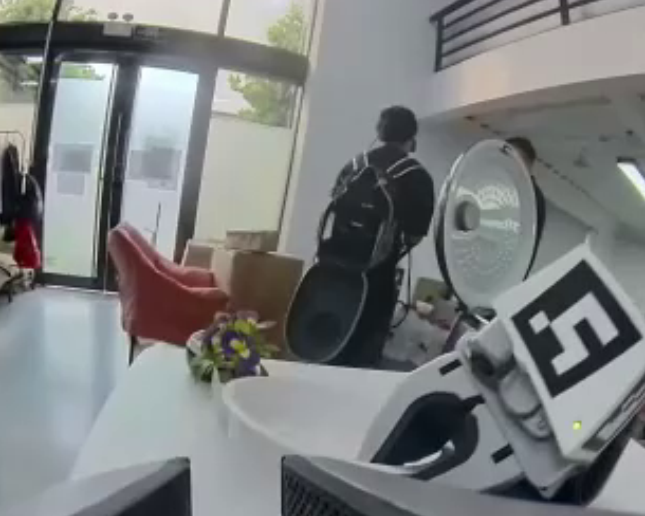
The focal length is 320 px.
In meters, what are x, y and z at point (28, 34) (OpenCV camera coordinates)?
(-2.574, -2.326, 1.947)

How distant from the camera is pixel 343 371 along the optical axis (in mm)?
706

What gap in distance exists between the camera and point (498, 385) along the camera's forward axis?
0.578 feet

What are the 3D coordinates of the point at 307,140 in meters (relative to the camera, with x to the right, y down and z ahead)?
(-0.112, -1.132, 3.076)

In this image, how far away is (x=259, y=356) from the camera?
1.269ft

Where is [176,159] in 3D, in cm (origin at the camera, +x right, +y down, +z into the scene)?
(-135.6, -99.3, 283.8)

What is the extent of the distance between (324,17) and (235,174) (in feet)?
6.056

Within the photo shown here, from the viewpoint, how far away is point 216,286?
2.067m

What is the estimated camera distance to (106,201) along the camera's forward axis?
2.585 metres

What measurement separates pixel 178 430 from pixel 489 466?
1.141 ft

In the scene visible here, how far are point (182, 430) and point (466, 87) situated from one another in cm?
333.1

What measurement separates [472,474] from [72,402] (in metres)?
1.762

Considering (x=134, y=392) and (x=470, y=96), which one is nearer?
(x=134, y=392)

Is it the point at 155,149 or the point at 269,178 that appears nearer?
the point at 155,149

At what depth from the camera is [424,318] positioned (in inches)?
124.37

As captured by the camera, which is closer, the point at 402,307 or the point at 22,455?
the point at 22,455

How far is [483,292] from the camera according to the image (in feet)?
1.706

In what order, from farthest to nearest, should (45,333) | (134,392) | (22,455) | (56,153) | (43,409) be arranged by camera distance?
(56,153)
(45,333)
(43,409)
(22,455)
(134,392)

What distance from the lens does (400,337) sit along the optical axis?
9.580ft

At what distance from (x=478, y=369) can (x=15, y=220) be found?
10.276ft

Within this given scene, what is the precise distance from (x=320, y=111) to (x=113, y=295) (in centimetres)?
274.8

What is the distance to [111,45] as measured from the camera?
233.8cm

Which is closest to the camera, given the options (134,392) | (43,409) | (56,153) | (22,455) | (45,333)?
(134,392)
